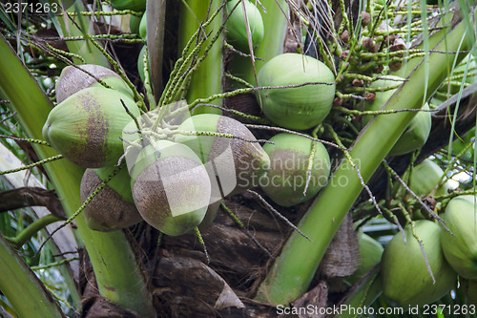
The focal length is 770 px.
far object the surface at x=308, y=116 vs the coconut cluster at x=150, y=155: the surface at x=308, y=116
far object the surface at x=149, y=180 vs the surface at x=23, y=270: the surface at x=23, y=270
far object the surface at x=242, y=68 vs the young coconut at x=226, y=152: the surface at x=242, y=68
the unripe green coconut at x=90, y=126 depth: 1.75m
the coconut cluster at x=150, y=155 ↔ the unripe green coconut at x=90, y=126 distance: 0.15m
